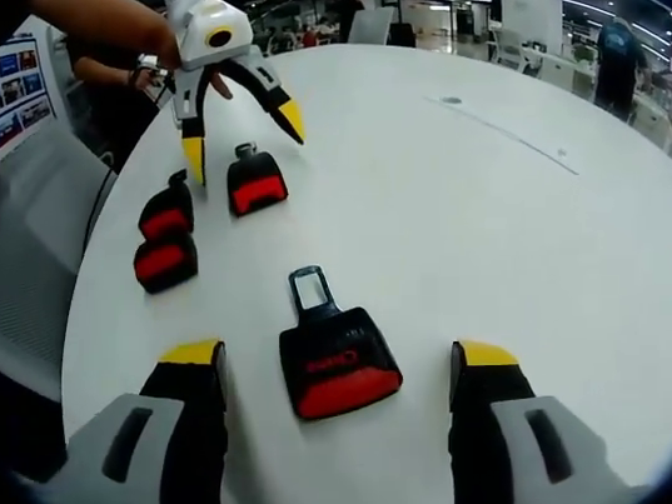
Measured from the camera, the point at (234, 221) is 8.8 in away.
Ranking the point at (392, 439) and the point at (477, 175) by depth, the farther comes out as the point at (477, 175).
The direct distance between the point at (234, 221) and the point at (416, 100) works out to 15.1 in.
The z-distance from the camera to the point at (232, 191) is 8.4 in.
